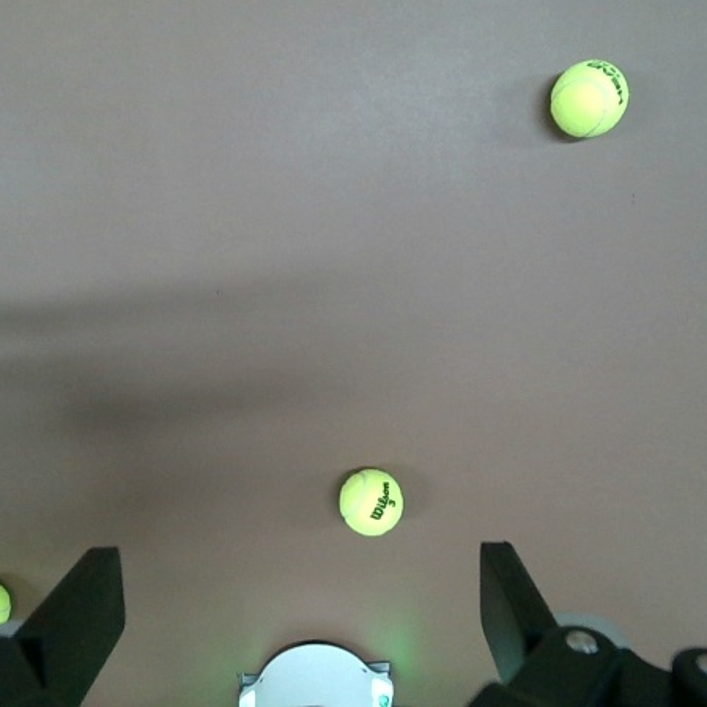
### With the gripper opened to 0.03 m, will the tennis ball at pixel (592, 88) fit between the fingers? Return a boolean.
false

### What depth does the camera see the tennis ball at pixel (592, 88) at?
approx. 53.4 cm

